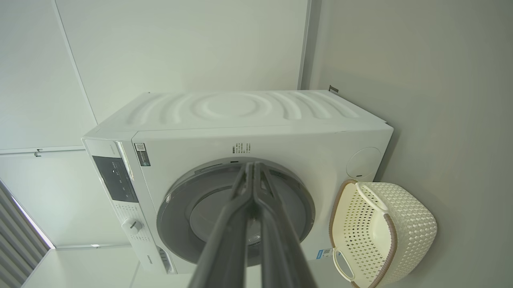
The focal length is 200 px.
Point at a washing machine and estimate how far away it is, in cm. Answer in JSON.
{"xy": [170, 149], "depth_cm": 46.0}
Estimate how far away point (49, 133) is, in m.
1.034
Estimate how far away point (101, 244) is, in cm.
144.1
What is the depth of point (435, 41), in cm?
42.7
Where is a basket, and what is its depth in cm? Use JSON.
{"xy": [373, 218], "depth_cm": 63.6}
